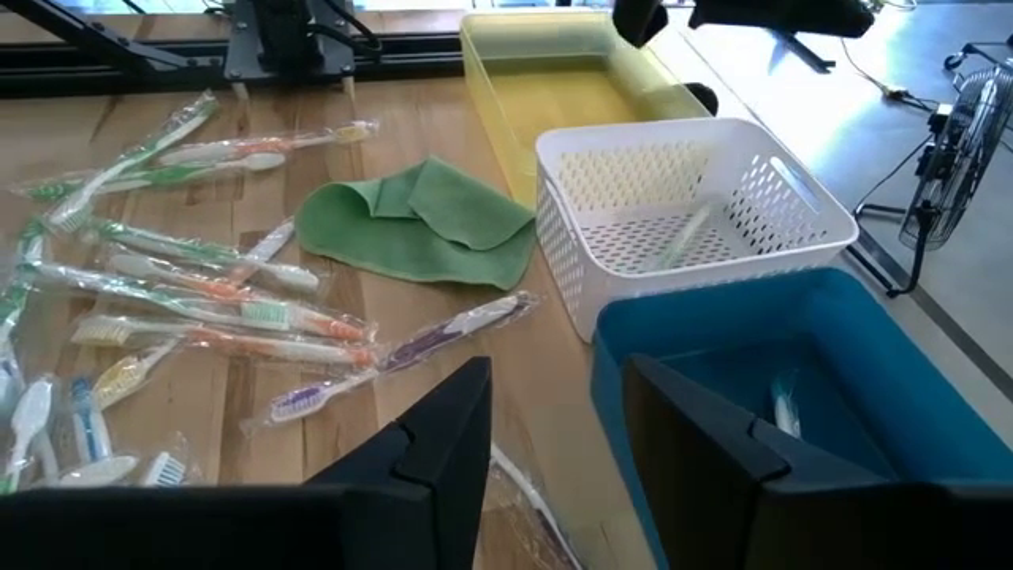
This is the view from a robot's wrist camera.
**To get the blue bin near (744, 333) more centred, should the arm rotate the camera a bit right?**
Yes.

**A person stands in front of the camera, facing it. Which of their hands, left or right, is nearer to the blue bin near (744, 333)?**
Left.

